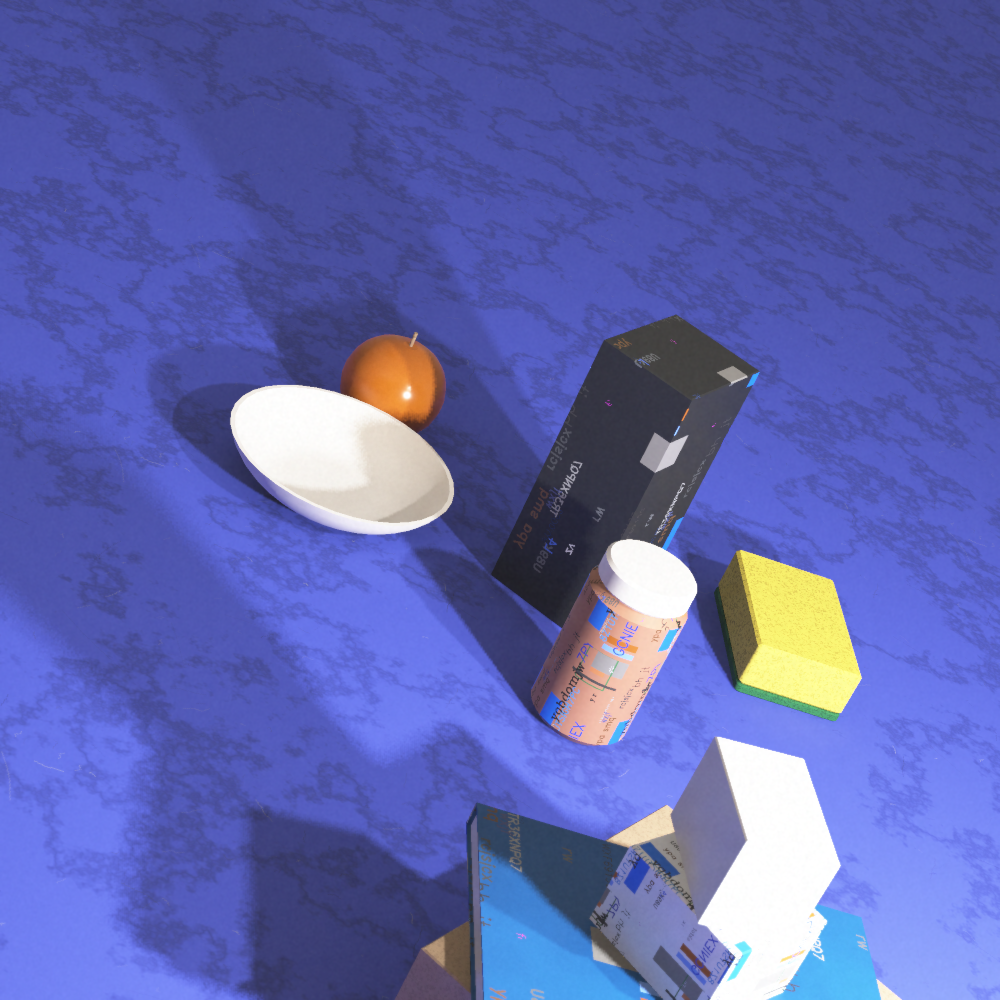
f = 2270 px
<question>Estimate the real-world distance between the point at <970, 636> and the box @ <753, 841>. (in m)</question>
<answer>0.69</answer>
<question>Please determine whether the jar @ <614, 643> is closer to the camera than the box @ <753, 841>.</question>
<answer>no</answer>
<question>Determine whether the bowl @ <340, 460> is positioned at a distance of less than 3 m from the camera.</question>
<answer>yes</answer>
<question>How far away from the viewer does the point at <711, 471> sit, in m?</question>
<answer>1.66</answer>
<question>How much distance separates the camera from the point at <649, 836>, in m?</question>
<answer>1.12</answer>
